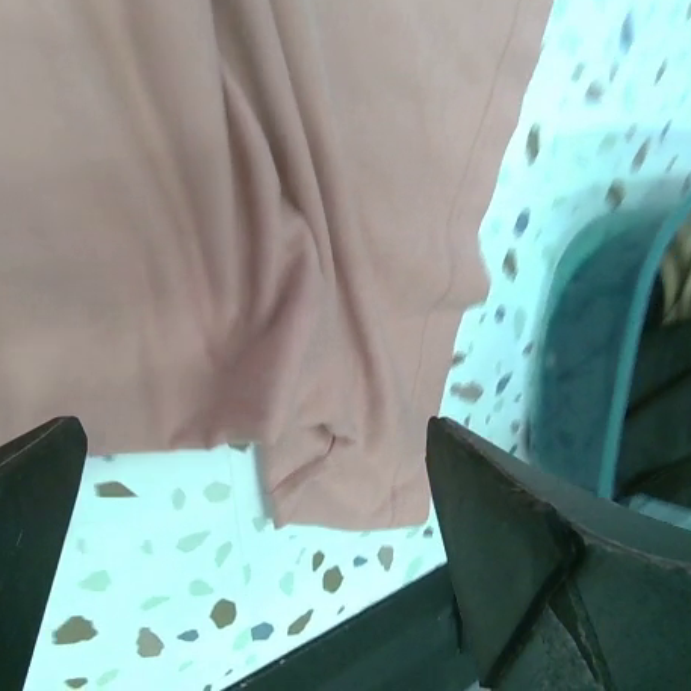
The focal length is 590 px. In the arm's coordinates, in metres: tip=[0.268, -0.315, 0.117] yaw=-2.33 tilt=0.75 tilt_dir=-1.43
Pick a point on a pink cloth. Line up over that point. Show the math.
Pink cloth: pixel (165, 206)
Going straight down, the gripper lands at: (124, 327)
Gap right in the image: about 0.020 m
Gap up in the image: about 0.048 m
Image right, in the arm's axes = (cos(yaw), sin(yaw)) = (cos(-2.33), sin(-2.33)) = (-0.688, -0.725)
Image up, in the arm's axes = (-sin(yaw), cos(yaw)) = (0.725, -0.688)
Move = gap right * image right + gap up * image up = 0.020 * (-0.688, -0.725) + 0.048 * (0.725, -0.688) = (0.021, -0.048) m
Goal = tip + move = (0.268, -0.315) + (0.021, -0.048) = (0.289, -0.363) m
Length of the move = sqrt(0.021^2 + (-0.048)^2) = 0.052 m
Lined up to begin with (within 0.02 m)? 0.052 >= 0.02, so no
